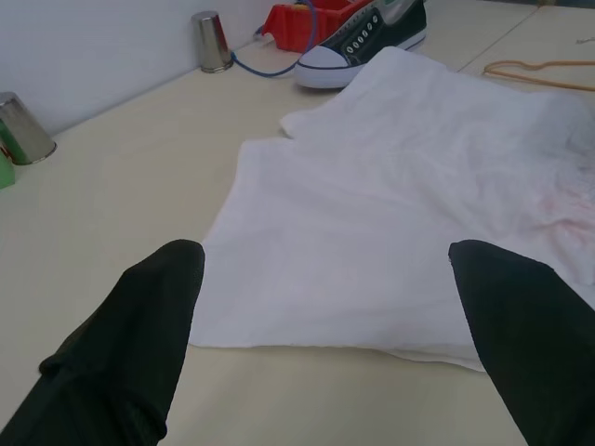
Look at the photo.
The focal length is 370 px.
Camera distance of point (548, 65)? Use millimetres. 502 mm
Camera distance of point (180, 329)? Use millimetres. 82 mm
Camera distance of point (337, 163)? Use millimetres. 382 mm
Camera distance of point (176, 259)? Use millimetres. 84 mm
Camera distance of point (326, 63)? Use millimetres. 485 mm
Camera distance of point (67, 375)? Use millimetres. 58 mm
